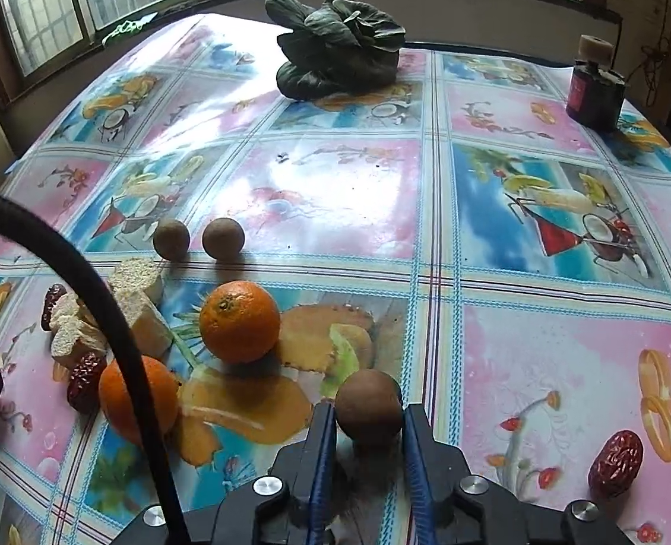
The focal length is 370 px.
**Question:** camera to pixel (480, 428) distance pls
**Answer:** 0.117 m.

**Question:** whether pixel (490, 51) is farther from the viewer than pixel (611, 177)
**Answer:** Yes.

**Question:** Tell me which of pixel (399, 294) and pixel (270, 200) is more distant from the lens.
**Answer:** Pixel (270, 200).

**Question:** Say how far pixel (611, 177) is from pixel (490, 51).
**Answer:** 0.342 m.

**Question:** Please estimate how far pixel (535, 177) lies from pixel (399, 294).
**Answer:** 0.141 m.

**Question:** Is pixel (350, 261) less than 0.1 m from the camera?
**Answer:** No.

